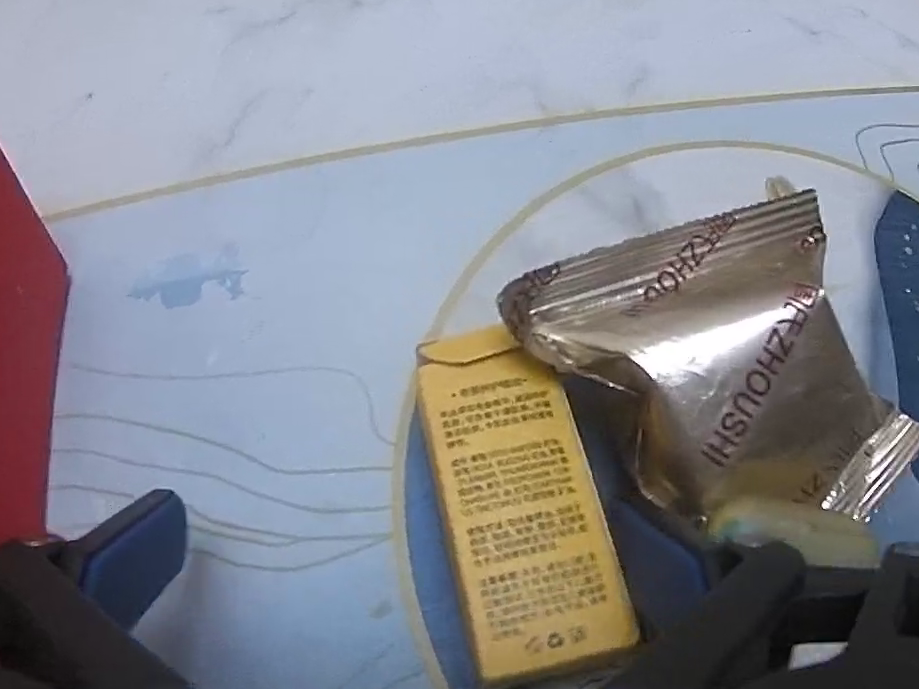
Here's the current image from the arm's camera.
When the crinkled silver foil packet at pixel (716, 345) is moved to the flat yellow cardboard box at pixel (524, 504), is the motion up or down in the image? down
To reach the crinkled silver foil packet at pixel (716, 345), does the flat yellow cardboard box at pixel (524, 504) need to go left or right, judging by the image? right
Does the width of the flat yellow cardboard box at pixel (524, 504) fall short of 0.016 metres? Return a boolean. false
